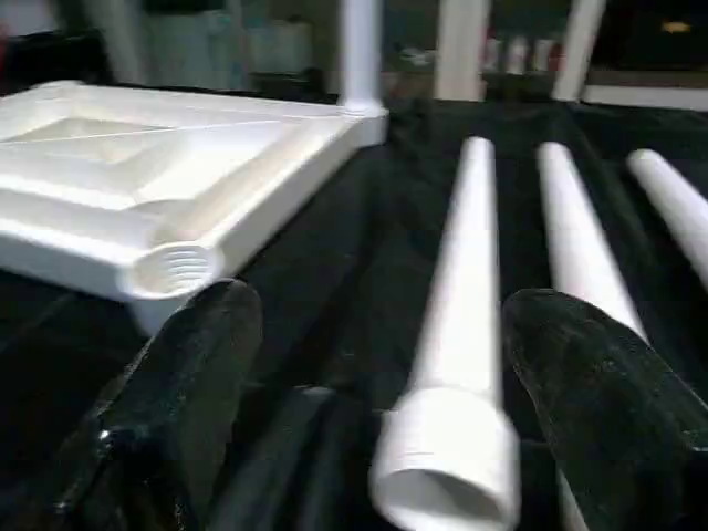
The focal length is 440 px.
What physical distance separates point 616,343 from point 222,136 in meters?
0.46

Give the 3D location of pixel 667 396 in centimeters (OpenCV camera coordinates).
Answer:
(4.3, 1.8, 6.0)

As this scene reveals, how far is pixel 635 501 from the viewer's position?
61 millimetres

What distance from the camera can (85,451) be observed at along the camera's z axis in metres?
0.06

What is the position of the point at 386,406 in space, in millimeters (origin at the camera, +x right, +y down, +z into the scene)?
(14, 60, 187)

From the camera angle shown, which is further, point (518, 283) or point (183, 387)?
point (518, 283)

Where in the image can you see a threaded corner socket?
(178, 269)

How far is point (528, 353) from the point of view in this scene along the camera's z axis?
3.33 inches

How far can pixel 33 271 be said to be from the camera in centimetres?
28.1

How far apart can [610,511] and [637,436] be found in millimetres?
15

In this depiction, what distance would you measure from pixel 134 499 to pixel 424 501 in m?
0.11

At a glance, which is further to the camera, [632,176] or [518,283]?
[632,176]

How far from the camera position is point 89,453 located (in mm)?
60

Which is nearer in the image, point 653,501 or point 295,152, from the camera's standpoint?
point 653,501

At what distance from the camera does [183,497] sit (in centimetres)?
6.5

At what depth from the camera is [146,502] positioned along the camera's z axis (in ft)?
0.21

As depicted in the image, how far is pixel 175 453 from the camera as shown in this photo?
6.4 centimetres
